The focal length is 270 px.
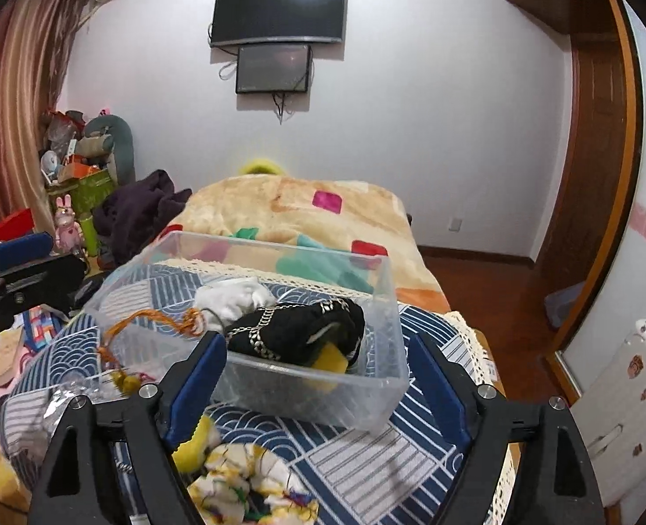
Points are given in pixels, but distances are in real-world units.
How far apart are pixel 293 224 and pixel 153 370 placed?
498mm

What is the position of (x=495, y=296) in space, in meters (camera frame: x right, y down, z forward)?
(1.065, 0.201, 1.418)

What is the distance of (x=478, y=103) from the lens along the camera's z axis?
4.048 ft

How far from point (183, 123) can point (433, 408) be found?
67.91 inches

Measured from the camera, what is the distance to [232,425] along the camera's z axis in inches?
6.77

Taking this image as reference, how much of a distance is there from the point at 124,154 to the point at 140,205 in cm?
103.4

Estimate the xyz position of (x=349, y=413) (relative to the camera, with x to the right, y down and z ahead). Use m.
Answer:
(0.019, 0.104, 0.166)

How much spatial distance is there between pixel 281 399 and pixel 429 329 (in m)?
0.18

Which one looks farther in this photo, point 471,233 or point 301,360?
point 471,233

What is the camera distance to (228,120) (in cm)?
131.4

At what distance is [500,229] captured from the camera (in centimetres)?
166.0

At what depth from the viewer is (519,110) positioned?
1.22 m

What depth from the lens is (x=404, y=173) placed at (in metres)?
1.49

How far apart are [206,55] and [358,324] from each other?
5.448 ft

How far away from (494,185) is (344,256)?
173.4cm

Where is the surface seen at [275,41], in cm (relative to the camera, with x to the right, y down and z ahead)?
(-23.6, -115.3, 104.5)

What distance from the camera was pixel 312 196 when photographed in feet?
2.50

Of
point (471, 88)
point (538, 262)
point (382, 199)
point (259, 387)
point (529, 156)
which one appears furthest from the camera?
point (538, 262)

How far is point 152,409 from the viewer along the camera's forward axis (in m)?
0.06

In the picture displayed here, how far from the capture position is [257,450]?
0.14m

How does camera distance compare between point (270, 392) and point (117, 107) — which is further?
point (117, 107)

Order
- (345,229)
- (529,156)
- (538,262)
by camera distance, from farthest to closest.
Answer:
(538,262)
(529,156)
(345,229)

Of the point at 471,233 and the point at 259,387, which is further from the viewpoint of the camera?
the point at 471,233
